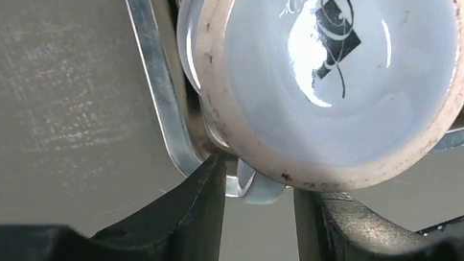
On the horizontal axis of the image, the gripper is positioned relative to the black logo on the left.
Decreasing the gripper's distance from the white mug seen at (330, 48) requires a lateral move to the right.
